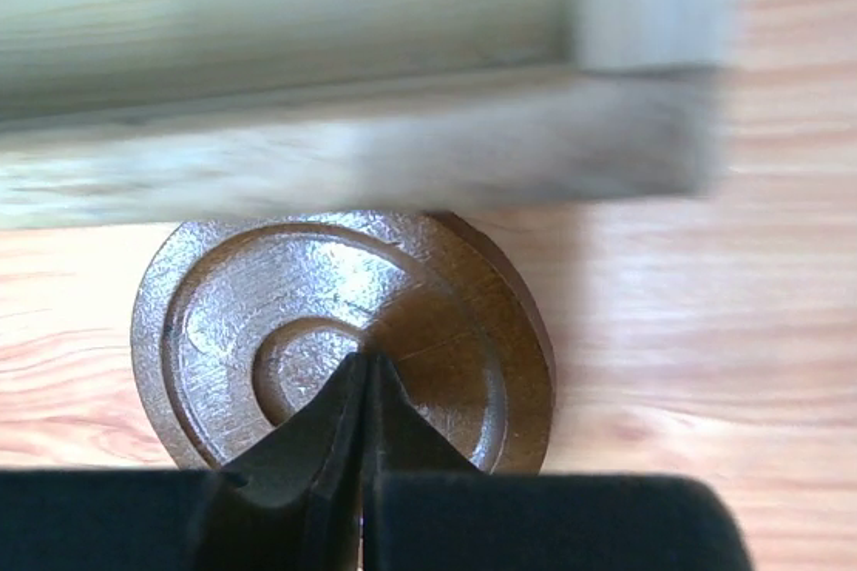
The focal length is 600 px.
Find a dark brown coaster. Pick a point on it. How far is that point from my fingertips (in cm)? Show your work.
Where the fingertips would meet: at (367, 371), depth ≈ 14.9 cm
Dark brown coaster: at (252, 307), depth ≈ 15.0 cm
Forward = object depth − fingertip depth = 15.0 − 14.9 = 0.1 cm
Right of the fingertips ≈ -2.9 cm
Down from the fingertips ≈ -1.6 cm
Total distance = √(forward² + right² + down²) = √(0.1² + (-2.9)² + (-1.6)²) = 3.3 cm
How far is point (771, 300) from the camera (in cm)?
12.6
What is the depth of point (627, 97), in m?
0.070
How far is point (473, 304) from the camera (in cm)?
13.4
